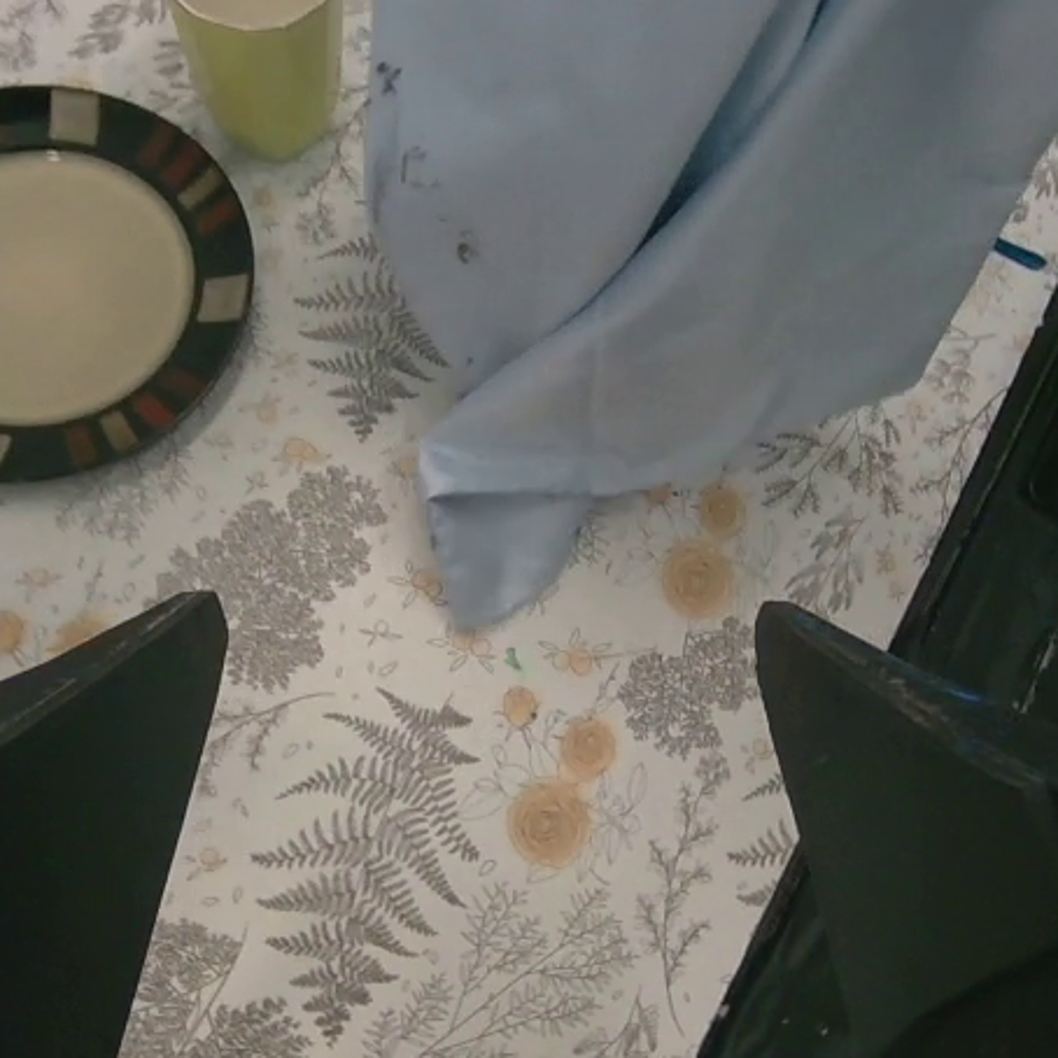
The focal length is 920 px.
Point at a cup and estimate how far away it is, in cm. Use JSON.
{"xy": [257, 3], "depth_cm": 44.3}
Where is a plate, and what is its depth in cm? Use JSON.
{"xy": [24, 271], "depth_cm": 47.5}
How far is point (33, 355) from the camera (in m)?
0.462
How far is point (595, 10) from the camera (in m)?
0.289
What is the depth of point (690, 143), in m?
0.308
